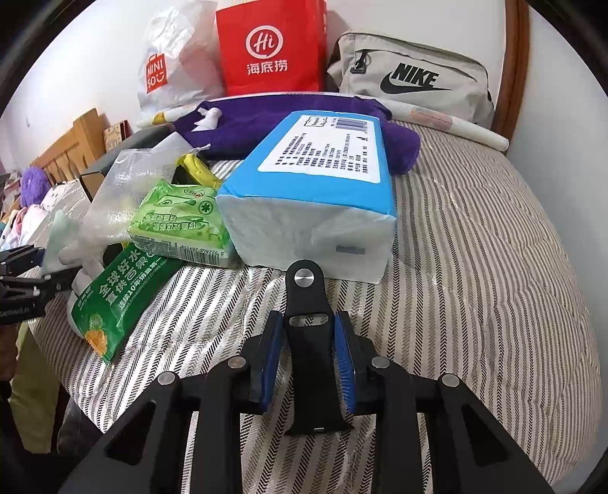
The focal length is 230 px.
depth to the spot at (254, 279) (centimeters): 14
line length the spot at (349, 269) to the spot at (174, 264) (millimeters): 121
